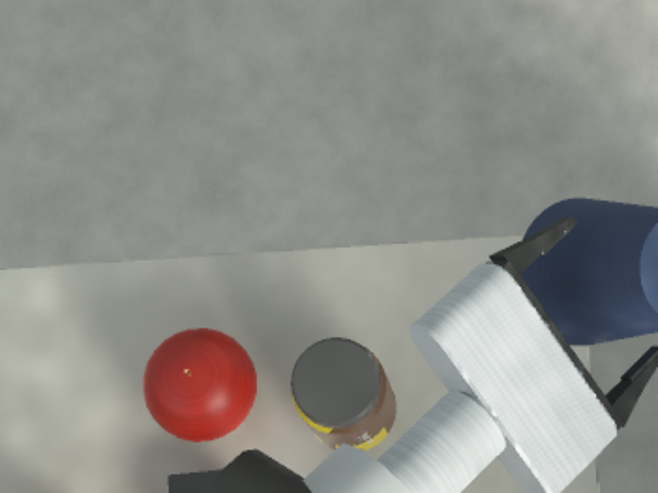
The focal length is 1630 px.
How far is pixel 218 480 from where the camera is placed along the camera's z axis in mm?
796

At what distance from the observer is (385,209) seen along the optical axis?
6.050 ft

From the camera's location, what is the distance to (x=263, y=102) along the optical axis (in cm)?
189.9

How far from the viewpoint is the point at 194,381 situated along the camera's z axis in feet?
3.63

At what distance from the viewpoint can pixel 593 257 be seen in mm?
879

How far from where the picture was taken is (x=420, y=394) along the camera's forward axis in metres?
1.16

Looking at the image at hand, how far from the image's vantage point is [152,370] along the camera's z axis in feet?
3.69

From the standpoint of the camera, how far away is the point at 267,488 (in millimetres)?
800
